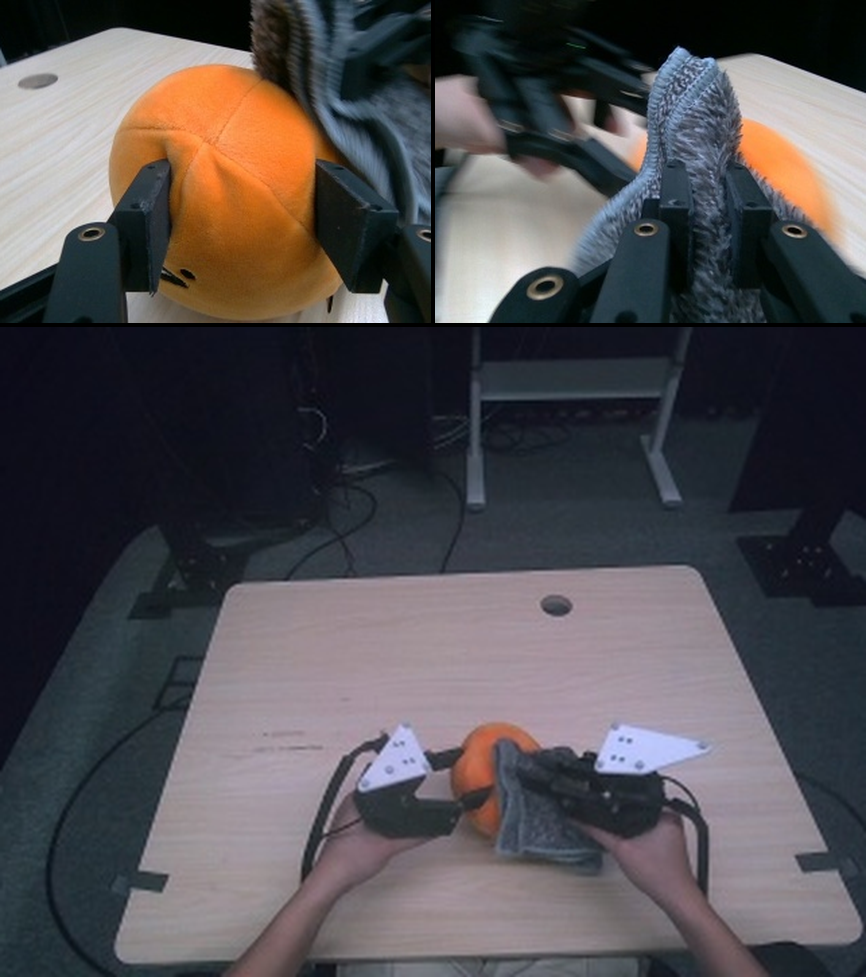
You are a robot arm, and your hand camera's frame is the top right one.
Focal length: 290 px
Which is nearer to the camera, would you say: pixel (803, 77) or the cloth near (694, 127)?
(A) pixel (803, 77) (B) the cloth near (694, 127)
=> B
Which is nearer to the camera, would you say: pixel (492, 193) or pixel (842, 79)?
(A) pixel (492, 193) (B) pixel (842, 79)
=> A
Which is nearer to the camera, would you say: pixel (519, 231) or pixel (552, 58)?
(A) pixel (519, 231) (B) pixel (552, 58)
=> B
